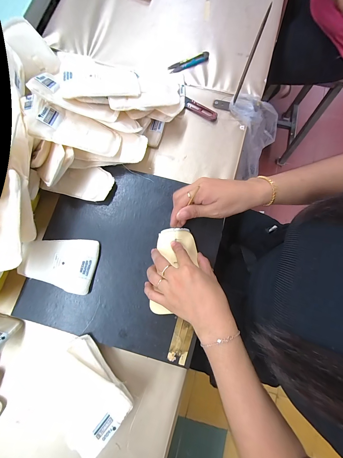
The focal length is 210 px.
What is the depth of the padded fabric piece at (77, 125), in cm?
35.5
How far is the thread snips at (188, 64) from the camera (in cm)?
48.5
